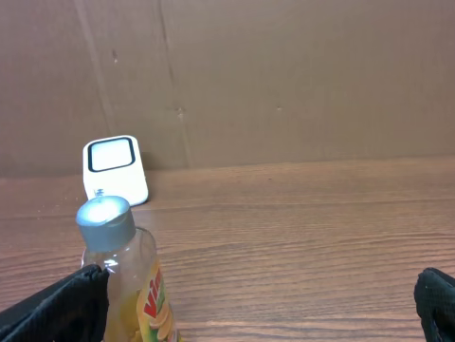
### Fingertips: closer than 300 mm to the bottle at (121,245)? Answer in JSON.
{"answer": true}

